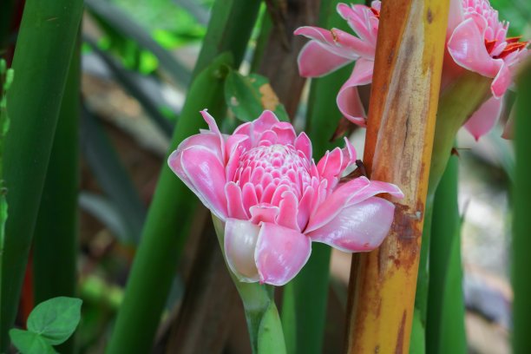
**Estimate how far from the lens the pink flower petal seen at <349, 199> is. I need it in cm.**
Roughly 57.5 centimeters.

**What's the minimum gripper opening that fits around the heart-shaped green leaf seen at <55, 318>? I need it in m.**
Roughly 0.027 meters.

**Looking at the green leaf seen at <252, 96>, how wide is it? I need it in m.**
Roughly 0.037 meters.

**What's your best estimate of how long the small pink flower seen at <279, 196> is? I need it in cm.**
Roughly 12.9 centimeters.

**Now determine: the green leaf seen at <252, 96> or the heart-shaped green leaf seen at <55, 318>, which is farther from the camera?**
The green leaf.

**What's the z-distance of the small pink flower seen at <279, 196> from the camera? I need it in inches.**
Roughly 23.1 inches.

